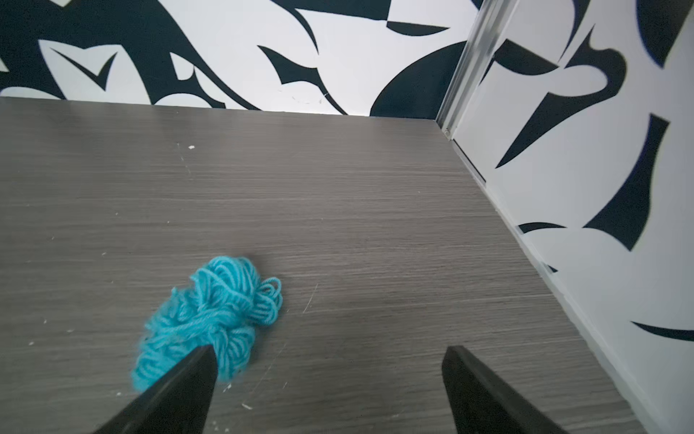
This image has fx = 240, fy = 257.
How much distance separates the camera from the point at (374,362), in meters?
0.185 m

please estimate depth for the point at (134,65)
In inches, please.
14.5 in

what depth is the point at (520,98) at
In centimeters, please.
35.9 cm

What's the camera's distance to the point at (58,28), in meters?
0.335 m

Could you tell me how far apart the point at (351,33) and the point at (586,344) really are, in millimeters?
449 mm

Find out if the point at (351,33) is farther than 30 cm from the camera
yes

